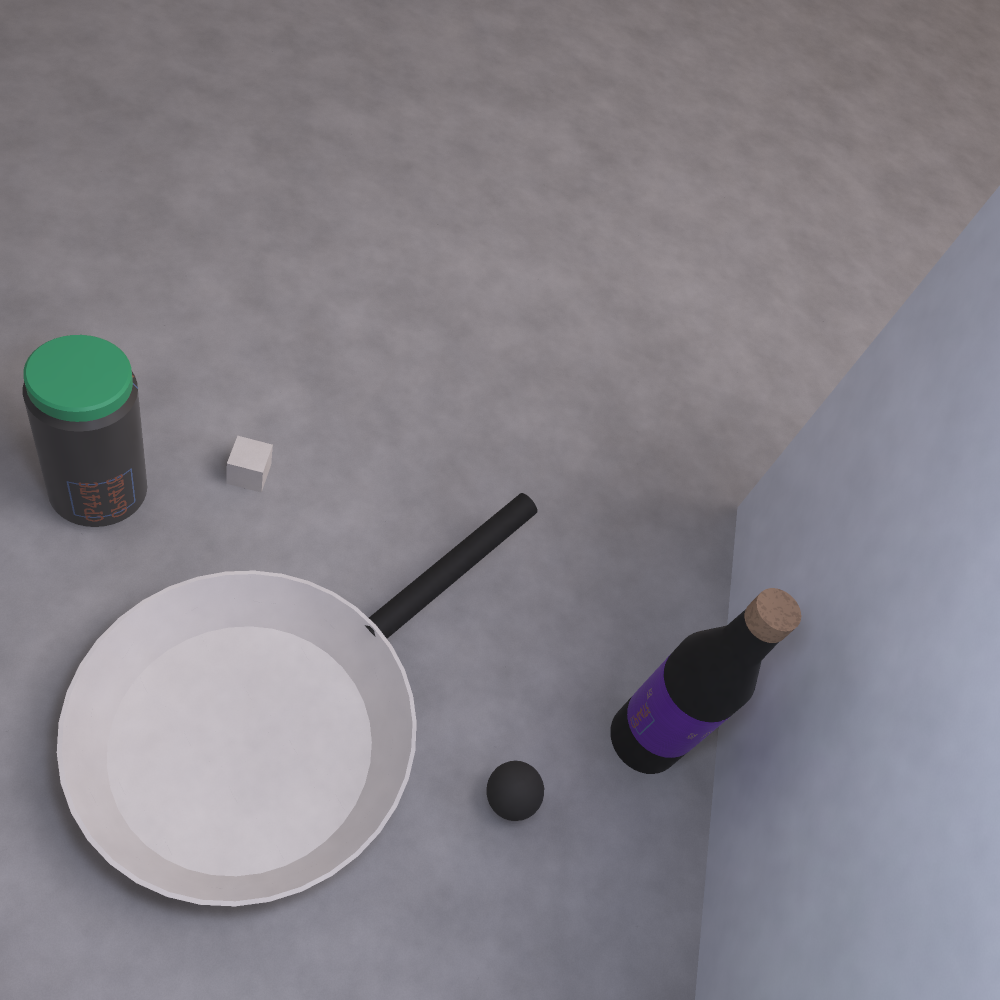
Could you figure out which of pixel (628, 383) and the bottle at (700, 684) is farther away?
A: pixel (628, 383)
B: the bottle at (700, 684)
A
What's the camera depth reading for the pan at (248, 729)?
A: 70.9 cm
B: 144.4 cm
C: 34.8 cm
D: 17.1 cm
A
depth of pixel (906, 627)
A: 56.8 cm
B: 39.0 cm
A
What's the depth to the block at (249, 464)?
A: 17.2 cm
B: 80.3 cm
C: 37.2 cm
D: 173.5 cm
B
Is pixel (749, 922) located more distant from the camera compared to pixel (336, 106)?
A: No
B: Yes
A
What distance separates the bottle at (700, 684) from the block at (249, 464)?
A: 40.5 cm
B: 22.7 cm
A
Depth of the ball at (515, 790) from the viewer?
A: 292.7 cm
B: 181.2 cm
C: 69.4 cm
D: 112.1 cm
C
